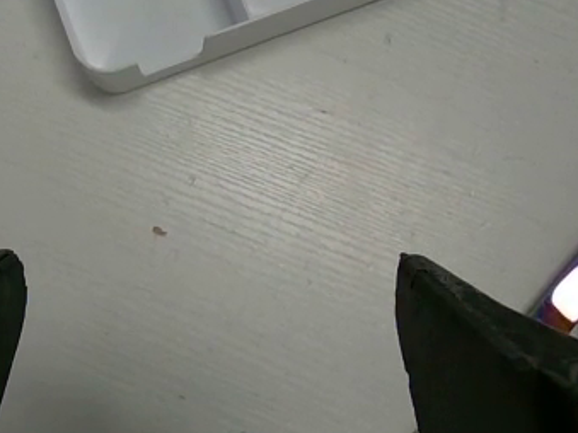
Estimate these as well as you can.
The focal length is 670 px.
Find the depth of the spot at (345, 203). (in cm) A rough figure will do.

around 34 cm

Let me know the depth of the spot at (11, 239). (in cm) A rough figure will do.

around 31 cm

Quick sanity check: the spot at (500, 36) more than 21 cm out from the camera? Yes or no?

yes

